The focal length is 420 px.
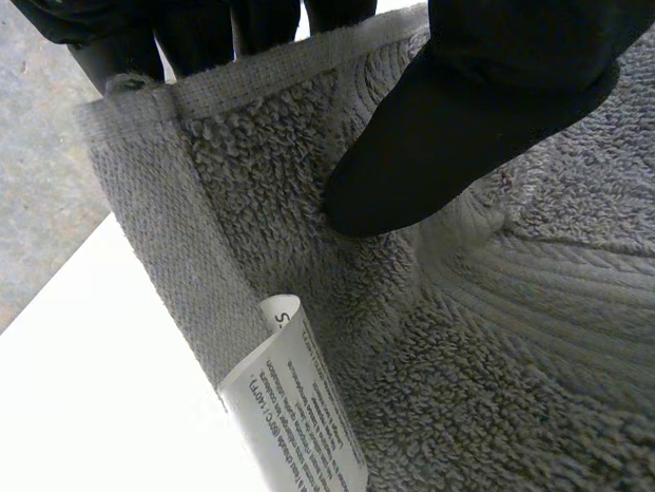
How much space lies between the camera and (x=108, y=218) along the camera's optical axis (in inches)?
18.75

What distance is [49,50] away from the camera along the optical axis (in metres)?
0.412

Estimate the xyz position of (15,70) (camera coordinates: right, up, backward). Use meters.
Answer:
(-0.307, 0.173, -0.403)

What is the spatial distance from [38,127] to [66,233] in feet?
0.385

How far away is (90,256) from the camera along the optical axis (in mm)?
430

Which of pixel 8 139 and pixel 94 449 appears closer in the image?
pixel 94 449

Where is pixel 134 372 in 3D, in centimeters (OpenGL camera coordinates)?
(-11.7, -7.6, -24.8)

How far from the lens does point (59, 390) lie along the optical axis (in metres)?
0.290

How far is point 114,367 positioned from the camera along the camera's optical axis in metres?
0.263

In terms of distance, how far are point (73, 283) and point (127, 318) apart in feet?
0.538

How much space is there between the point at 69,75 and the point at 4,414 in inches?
12.92

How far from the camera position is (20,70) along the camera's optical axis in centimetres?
40.6

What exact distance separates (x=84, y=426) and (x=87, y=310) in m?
0.129

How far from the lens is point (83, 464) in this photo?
22.4cm

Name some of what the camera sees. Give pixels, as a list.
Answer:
- white care label [305,416]

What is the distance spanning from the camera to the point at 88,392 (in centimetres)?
26.4

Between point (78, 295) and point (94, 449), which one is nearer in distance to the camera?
point (94, 449)

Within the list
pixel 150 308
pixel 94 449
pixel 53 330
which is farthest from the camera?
pixel 53 330
